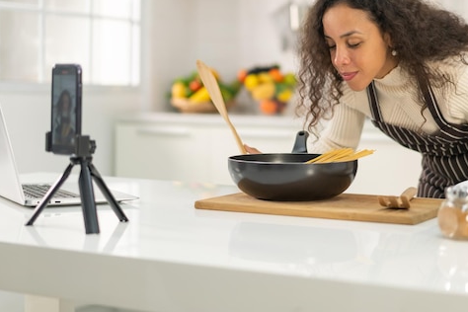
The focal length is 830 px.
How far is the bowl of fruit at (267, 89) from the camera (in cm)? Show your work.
Edges: (238, 79), (297, 80)
Real size across the view ≈ 31.7 cm
Size in the image = √((297 − 238)² + (80 − 79)²) = 59 px
Depth = focal length × real size ÷ size in the image = 830 × 31.7 ÷ 59 = 445.9 cm
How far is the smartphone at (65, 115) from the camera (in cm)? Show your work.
Edges: (67, 64), (64, 154)
Real size across the view ≈ 14.8 cm
Size in the image = √((67 − 64)² + (154 − 64)²) = 90 px
Depth = focal length × real size ÷ size in the image = 830 × 14.8 ÷ 90 = 136.5 cm
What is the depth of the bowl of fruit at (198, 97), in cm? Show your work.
Edges: (169, 99), (241, 84)
Real size across the view ≈ 40.8 cm
Size in the image = √((241 − 169)² + (99 − 84)²) = 74 px
Depth = focal length × real size ÷ size in the image = 830 × 40.8 ÷ 74 = 457.6 cm
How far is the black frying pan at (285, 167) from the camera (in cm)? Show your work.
Edges: (228, 170), (358, 163)
Real size across the view ≈ 25.0 cm
Size in the image = √((358 − 228)² + (170 − 163)²) = 130 px
Depth = focal length × real size ÷ size in the image = 830 × 25.0 ÷ 130 = 159.6 cm
